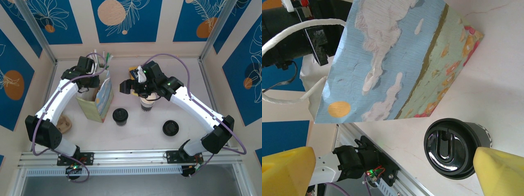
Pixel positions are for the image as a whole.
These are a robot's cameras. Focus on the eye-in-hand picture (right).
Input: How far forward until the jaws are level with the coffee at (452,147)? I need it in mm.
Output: Around 99 millimeters
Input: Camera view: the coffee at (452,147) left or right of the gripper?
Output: Right
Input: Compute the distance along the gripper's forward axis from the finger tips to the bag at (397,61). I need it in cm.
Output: Around 14.1 centimeters
